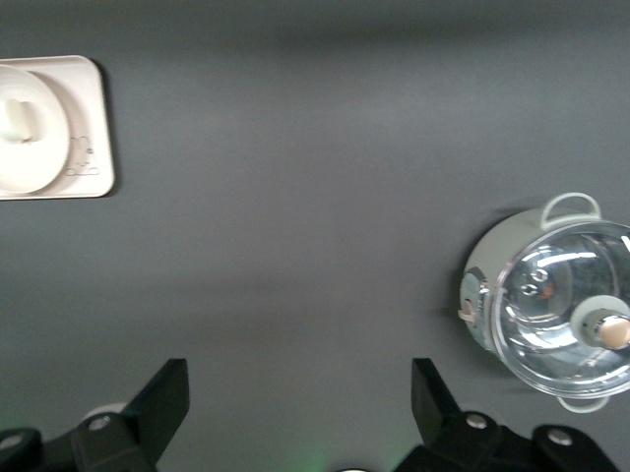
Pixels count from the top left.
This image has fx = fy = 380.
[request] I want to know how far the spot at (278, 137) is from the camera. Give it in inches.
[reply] 23.7 inches
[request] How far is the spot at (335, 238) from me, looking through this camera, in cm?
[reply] 62.7 centimetres
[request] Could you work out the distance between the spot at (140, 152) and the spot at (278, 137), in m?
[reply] 0.230 metres
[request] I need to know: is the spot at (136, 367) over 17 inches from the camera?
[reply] yes
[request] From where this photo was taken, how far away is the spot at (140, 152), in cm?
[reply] 62.2 centimetres
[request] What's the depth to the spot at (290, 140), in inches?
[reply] 23.7 inches
